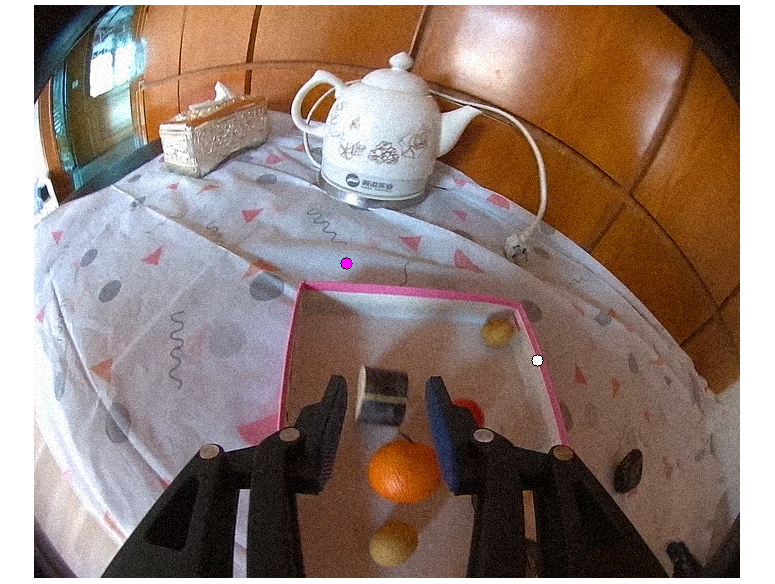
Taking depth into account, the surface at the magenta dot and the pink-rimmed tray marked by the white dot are 187 mm apart.
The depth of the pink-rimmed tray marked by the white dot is 192 mm.
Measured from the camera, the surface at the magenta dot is 244 mm away.
